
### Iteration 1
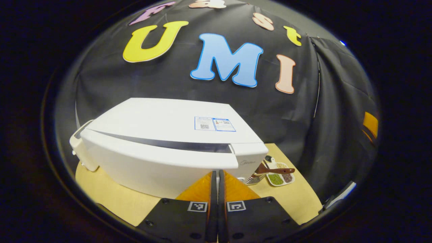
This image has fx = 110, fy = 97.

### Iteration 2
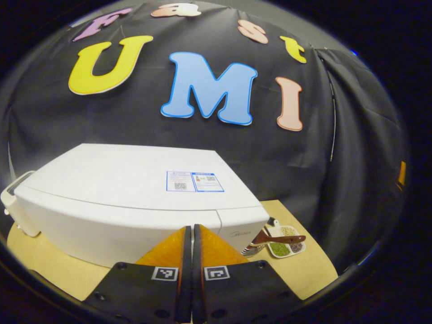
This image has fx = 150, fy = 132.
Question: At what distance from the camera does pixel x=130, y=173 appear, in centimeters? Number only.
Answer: 20.3

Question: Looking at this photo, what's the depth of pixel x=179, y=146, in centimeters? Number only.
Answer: 51.4

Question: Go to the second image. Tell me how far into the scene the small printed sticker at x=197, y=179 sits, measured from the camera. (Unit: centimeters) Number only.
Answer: 23.1

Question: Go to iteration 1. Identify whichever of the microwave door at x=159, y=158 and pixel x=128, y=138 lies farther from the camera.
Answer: pixel x=128, y=138

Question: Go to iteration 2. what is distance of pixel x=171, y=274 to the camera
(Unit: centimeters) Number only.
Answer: 5.4

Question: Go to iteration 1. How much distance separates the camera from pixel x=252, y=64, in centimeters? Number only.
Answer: 47.5

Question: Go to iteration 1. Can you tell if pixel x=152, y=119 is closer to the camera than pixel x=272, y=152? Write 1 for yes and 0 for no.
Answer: 1

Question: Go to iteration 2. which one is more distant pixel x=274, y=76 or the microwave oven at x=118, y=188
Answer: pixel x=274, y=76

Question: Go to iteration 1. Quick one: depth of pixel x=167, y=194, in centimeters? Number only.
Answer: 18.8

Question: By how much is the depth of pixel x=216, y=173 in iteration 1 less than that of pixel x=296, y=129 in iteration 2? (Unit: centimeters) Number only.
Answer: 47.9

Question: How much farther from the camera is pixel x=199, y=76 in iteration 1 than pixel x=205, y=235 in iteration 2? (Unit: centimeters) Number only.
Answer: 34.8

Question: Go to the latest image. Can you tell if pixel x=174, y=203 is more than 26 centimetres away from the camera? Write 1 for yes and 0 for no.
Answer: 0

